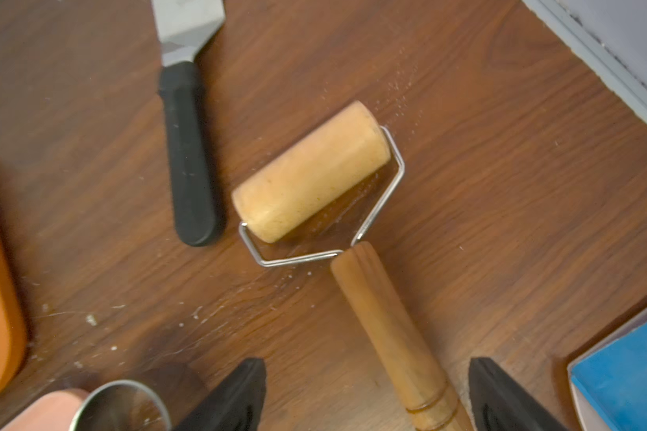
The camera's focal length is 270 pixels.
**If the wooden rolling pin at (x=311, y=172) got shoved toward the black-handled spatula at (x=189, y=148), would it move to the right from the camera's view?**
No.

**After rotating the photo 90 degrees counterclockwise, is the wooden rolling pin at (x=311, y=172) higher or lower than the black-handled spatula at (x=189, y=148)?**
Higher.

